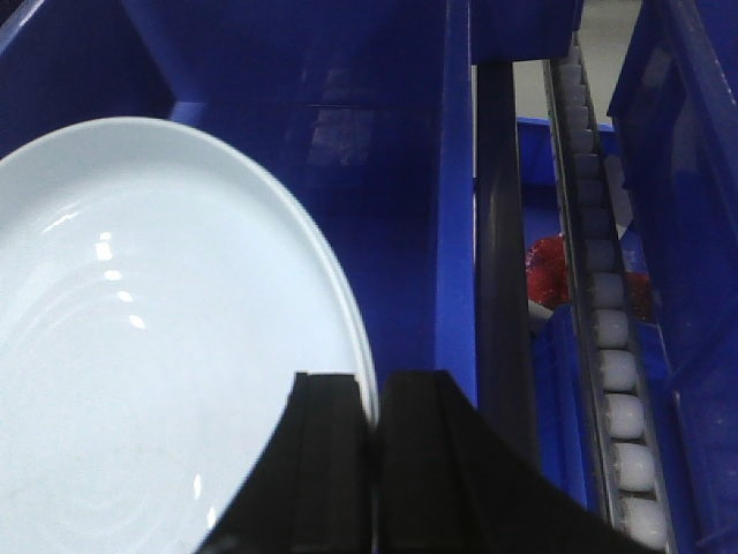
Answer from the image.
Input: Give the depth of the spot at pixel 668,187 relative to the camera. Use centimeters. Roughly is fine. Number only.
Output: 44
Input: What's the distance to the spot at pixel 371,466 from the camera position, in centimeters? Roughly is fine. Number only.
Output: 9
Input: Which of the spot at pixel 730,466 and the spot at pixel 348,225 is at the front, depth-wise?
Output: spot at pixel 730,466
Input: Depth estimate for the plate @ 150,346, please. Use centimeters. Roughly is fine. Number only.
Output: 18
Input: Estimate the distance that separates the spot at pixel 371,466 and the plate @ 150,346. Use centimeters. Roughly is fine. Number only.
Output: 11
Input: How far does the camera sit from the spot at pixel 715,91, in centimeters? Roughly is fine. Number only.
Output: 36
